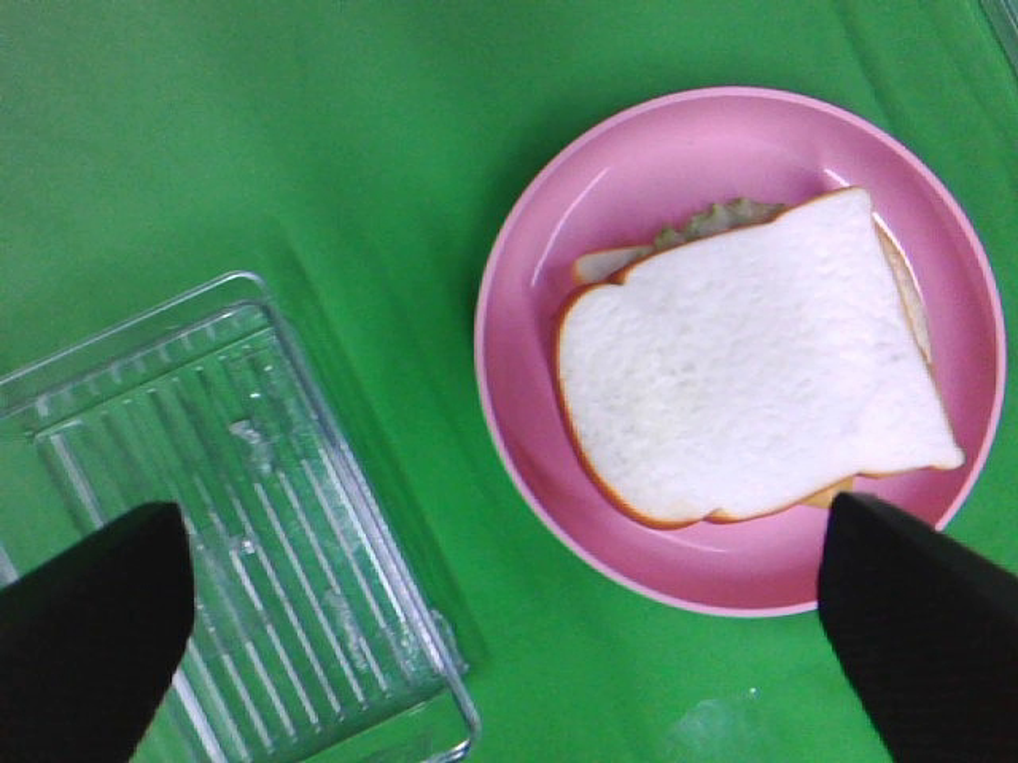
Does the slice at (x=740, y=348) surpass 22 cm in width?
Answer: No
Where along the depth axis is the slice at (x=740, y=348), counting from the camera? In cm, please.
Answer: 30.3 cm
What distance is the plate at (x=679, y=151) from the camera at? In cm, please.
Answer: 32.9 cm
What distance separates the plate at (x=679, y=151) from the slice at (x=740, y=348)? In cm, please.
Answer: 8.8 cm
